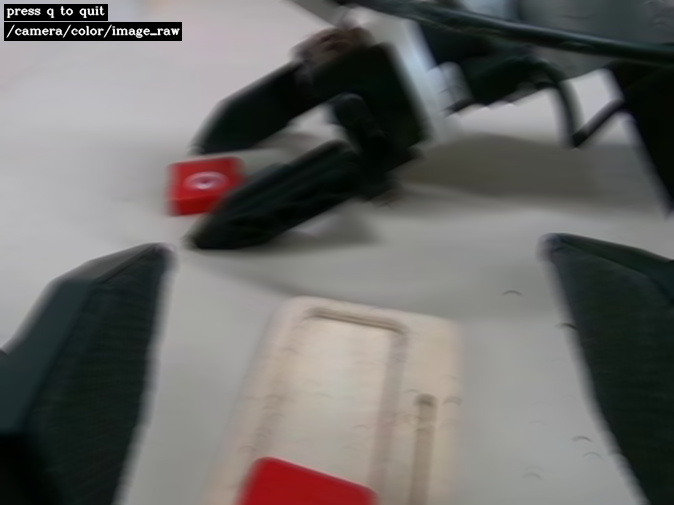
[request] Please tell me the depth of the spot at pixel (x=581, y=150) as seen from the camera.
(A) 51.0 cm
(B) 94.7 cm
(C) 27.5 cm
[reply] C
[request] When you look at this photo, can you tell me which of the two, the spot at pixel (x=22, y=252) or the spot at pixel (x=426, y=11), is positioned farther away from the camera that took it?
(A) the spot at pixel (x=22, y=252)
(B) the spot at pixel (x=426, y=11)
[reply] A
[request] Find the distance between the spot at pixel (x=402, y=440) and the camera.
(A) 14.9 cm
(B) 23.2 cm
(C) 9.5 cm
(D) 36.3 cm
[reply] A
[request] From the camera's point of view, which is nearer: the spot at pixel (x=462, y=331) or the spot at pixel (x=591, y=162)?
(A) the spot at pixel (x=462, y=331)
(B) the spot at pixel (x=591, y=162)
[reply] A
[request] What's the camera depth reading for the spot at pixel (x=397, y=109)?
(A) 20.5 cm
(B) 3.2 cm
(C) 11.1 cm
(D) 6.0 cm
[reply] A
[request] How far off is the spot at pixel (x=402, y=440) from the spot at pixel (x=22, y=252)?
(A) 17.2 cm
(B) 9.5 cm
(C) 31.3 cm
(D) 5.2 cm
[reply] A
